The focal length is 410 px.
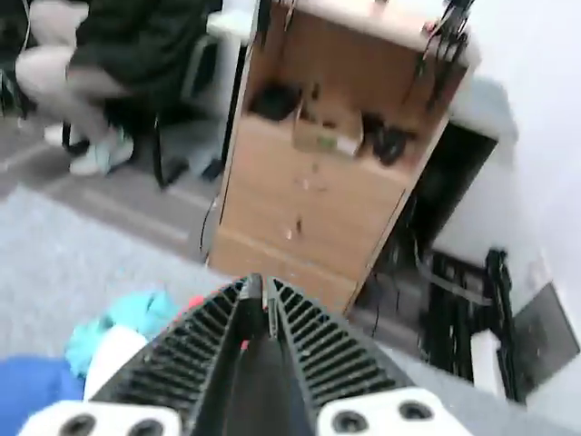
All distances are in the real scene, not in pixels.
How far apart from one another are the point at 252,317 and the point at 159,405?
4.1 centimetres

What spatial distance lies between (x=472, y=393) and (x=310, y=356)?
49.8cm

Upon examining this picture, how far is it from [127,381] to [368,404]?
0.155 ft

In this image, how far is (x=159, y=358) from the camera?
89 mm

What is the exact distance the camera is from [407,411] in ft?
0.243

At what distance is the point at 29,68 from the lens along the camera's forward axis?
1314mm

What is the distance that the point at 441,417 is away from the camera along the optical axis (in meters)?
0.071

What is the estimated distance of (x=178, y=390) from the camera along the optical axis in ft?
0.269

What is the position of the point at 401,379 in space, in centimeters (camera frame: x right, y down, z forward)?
(2.5, 3.4, 8.4)

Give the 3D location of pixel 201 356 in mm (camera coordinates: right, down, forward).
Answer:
(-17, 32, 91)

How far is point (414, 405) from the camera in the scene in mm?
74

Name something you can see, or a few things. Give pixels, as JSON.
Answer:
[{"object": "white wall", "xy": [536, 136]}]

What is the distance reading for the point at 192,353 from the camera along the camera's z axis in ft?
0.300

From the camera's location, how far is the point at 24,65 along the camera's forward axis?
131.1cm
